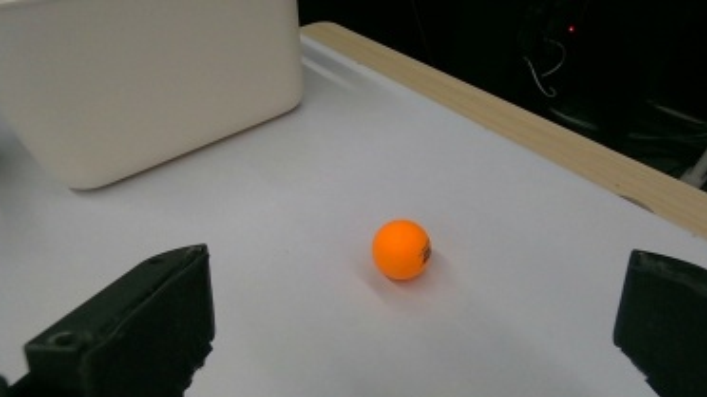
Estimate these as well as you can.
The width of the orange ball is 3.8 cm.
